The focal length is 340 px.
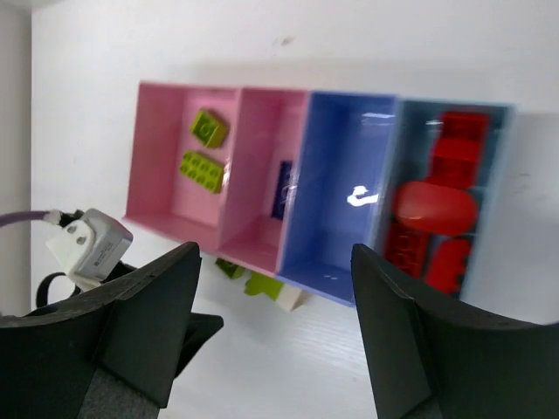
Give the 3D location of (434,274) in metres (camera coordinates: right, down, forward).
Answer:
(0.120, 0.055, 0.277)

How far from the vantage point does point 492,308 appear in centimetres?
28.6

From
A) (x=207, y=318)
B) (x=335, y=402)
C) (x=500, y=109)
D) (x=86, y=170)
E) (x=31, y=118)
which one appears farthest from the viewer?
(x=31, y=118)

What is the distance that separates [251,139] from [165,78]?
0.212 m

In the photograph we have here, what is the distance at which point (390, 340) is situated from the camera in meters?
0.091

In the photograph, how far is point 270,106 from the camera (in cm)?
35.9

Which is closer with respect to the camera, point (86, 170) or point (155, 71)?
point (155, 71)

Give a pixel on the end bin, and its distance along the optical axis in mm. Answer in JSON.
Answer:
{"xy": [389, 175], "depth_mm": 258}

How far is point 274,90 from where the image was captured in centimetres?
32.2

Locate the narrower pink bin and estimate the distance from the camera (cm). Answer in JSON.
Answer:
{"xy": [258, 236], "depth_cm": 39.7}

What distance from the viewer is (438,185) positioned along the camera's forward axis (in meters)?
0.270

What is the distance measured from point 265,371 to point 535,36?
420 millimetres

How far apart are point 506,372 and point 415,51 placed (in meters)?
0.322

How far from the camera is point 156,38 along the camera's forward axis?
1.574 feet

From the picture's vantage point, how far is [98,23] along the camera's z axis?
54.6 cm

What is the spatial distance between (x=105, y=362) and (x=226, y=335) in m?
0.383

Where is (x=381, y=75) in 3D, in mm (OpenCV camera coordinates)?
(90, -126, 327)

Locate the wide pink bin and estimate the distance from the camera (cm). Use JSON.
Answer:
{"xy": [157, 175], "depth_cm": 44.2}

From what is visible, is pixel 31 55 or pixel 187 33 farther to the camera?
pixel 31 55

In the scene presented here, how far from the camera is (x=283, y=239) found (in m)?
0.305

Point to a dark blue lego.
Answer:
(283, 187)
